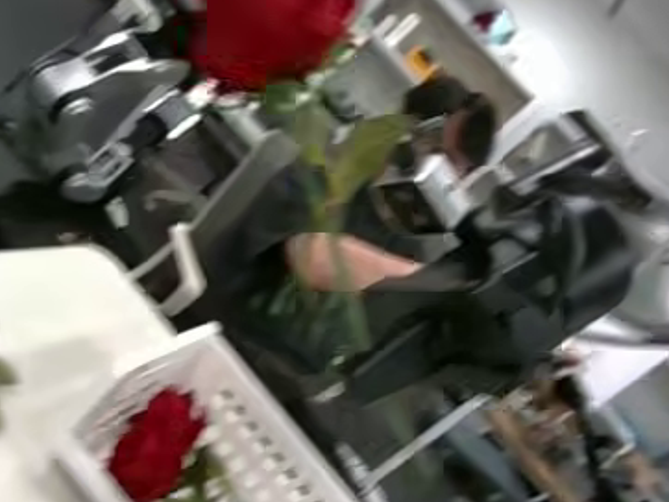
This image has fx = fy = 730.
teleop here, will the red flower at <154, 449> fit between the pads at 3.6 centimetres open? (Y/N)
N

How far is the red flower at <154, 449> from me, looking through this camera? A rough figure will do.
Looks like 69 centimetres.

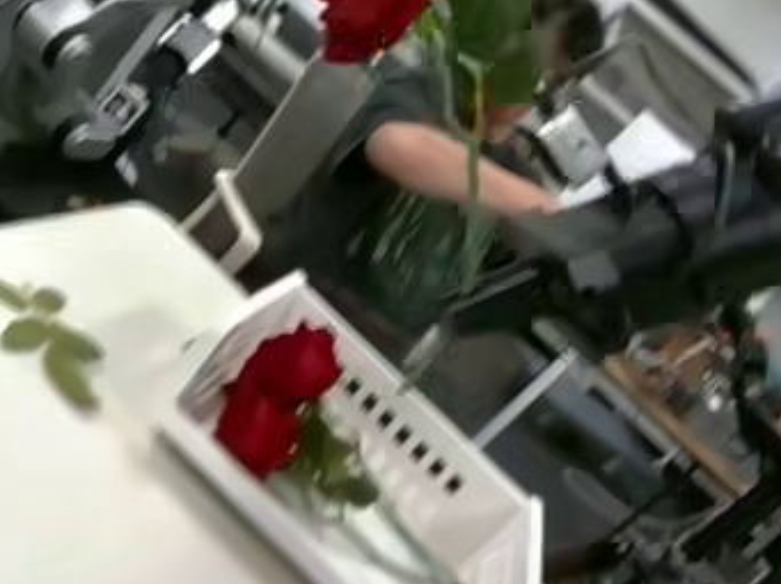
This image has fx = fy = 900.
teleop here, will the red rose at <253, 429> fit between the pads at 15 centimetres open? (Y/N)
Y

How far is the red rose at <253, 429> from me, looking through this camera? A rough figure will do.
Looks like 77 centimetres.

